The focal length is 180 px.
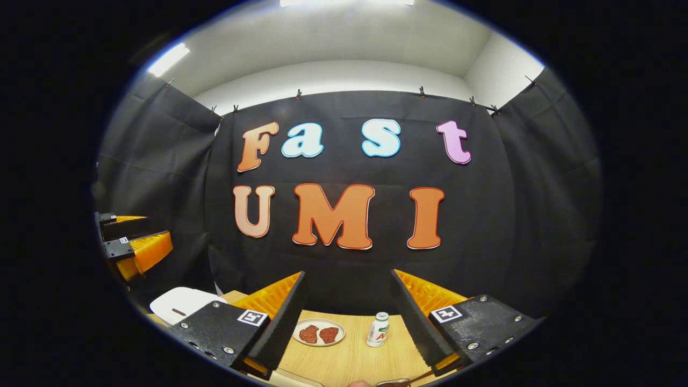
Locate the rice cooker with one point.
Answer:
[180,303]

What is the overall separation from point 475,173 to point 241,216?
1.25 metres

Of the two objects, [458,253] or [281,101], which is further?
[281,101]

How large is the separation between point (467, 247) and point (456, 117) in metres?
0.80

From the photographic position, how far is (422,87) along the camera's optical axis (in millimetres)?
805

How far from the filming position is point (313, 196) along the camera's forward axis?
2.482 ft

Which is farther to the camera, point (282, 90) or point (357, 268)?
point (282, 90)

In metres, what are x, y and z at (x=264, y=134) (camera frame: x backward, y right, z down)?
(-0.828, -0.451, -0.391)

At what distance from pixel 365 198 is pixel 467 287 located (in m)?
0.77

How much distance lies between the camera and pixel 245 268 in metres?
0.76

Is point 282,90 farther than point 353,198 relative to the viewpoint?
Yes

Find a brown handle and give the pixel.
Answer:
(427, 373)

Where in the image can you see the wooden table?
[349,357]

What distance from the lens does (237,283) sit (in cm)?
76.0

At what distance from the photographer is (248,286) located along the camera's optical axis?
750 millimetres

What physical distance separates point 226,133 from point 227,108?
0.46 m

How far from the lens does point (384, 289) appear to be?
66.9 centimetres

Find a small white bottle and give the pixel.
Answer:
(379, 329)

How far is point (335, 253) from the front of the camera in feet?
2.36

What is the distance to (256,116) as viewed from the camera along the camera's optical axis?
2.842ft

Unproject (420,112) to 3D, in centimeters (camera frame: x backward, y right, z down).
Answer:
(-76.3, 40.3, -51.7)
